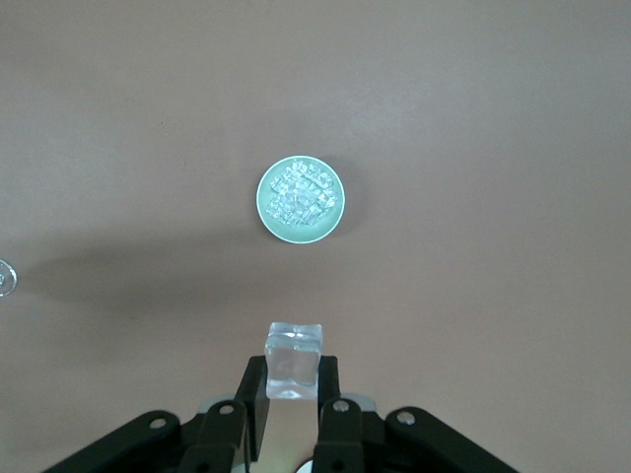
### Tell me the distance from the viewpoint to the spot at pixel (491, 142).
609 mm

### From where this photo was taken, how far away is the spot at pixel (234, 131)?
613 mm

### Between the spot at pixel (5, 198) and the spot at pixel (234, 131), how far is it?
410 mm

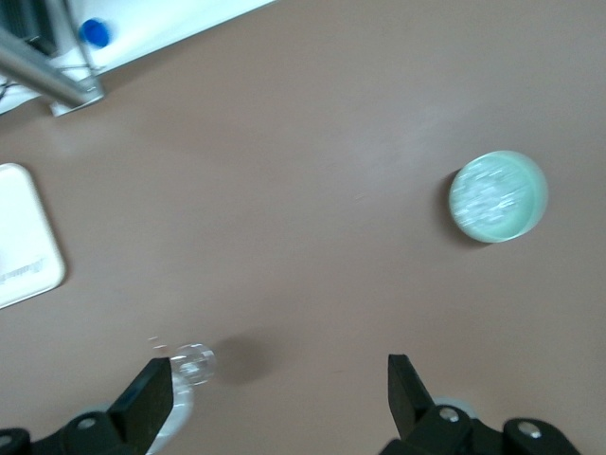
### Tell me the distance from the viewpoint to the spot at pixel (109, 88).
613 mm

### From where this photo was taken, how far away is the spot at pixel (430, 433)?
96 mm

### Between the spot at pixel (109, 88) and the spot at pixel (283, 182), how far is it?
335 mm

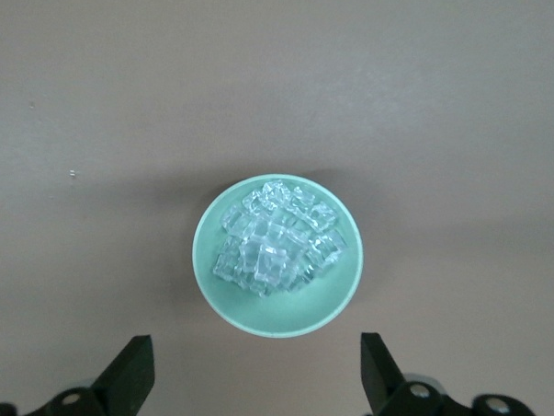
### Tell me the distance from the viewpoint to the spot at pixel (552, 239).
317 mm

### From where this photo was taken, how far away is the spot at pixel (333, 382)?
354 mm

### Between the spot at pixel (67, 377) and the spot at pixel (227, 308), how far is it?
214 mm

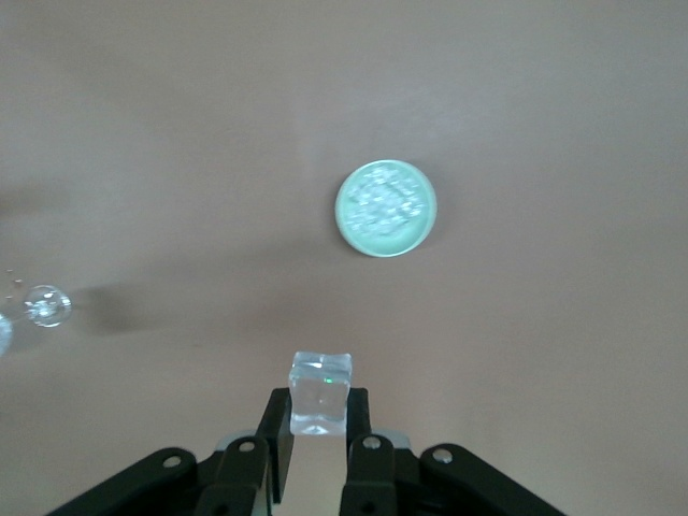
### Tell me the distance from the viewpoint to the spot at pixel (47, 281).
659 mm

### From where this photo was taken, how far away is the spot at pixel (477, 125)?
605 mm

### Between the spot at pixel (458, 500) and the spot at pixel (119, 340), how far is it?
708 mm

